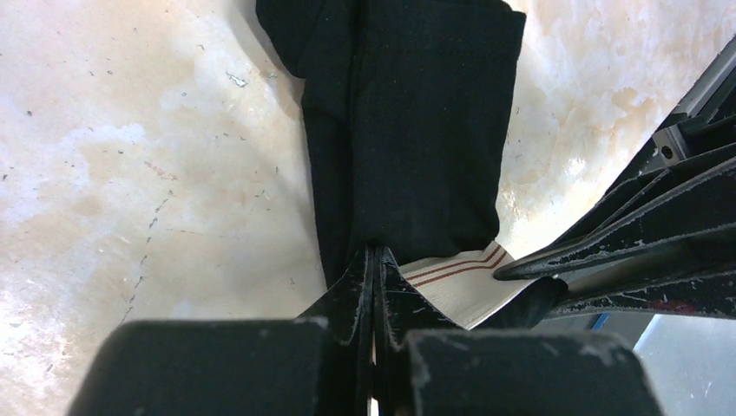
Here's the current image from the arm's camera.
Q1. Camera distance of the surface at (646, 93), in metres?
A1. 0.255 metres

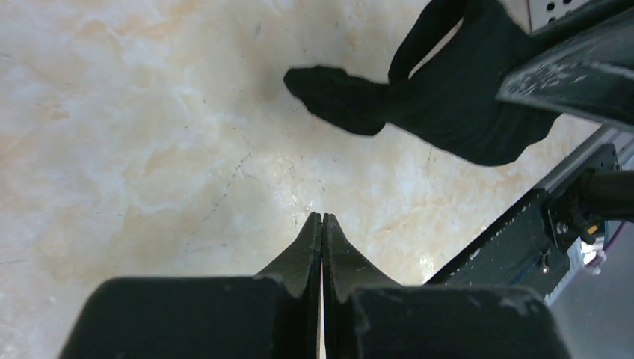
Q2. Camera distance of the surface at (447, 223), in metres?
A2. 0.293 metres

